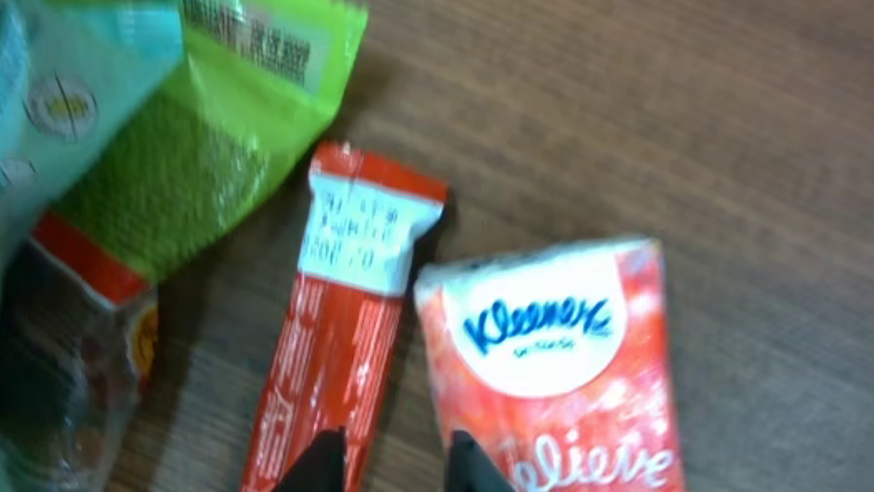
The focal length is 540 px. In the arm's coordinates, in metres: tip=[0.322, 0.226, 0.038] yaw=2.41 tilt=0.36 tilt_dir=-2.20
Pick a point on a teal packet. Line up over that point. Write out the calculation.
Teal packet: pixel (37, 70)
Going straight down, the gripper lands at: (403, 376)
Offset right in the image ≈ -0.069 m
Offset up in the image ≈ 0.070 m
Image right, in the arm's axes = (cos(yaw), sin(yaw)) = (cos(2.41), sin(2.41)) = (-0.744, 0.668)
Image up, in the arm's axes = (-sin(yaw), cos(yaw)) = (-0.668, -0.744)
Move = offset right × image right + offset up × image up = -0.069 × (-0.744, 0.668) + 0.070 × (-0.668, -0.744) = (0.005, -0.098) m
New position = tip + move = (0.322, 0.226) + (0.005, -0.098) = (0.327, 0.128) m
Distance to move = √(0.005² + (-0.098)²) = 0.098 m
Lined up to begin with (within 0.02 m)? 0.098 ≥ 0.02, so no
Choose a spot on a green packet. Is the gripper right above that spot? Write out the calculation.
Green packet: pixel (203, 157)
Going straight down, the gripper lands at: (403, 376)
Offset right in the image ≈ -0.047 m
Offset up in the image ≈ 0.056 m
Image right, in the arm's axes = (cos(yaw), sin(yaw)) = (cos(2.41), sin(2.41)) = (-0.744, 0.668)
Image up, in the arm's axes = (-sin(yaw), cos(yaw)) = (-0.668, -0.744)
Move = offset right × image right + offset up × image up = -0.047 × (-0.744, 0.668) + 0.056 × (-0.668, -0.744) = (-0.002, -0.073) m
New position = tip + move = (0.322, 0.226) + (-0.002, -0.073) = (0.320, 0.153) m
Distance to move = √((-0.002)² + (-0.073)²) = 0.073 m
Lined up (within 0.02 m)? 0.073 ≥ 0.02, so no
